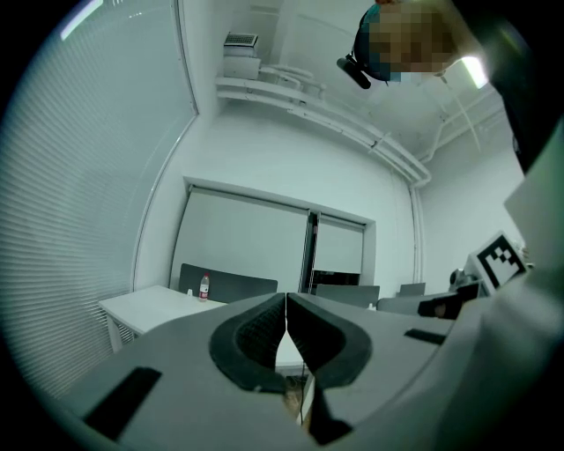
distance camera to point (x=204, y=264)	108 cm.
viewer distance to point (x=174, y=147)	84 cm.
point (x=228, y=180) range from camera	115 cm.
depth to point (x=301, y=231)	135 cm.
